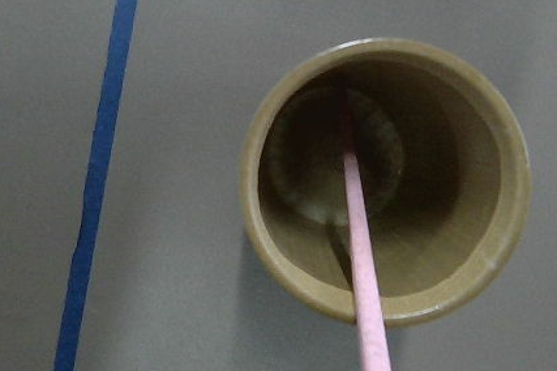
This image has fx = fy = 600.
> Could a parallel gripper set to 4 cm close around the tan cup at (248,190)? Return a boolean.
False
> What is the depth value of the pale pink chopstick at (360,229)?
19.5 cm
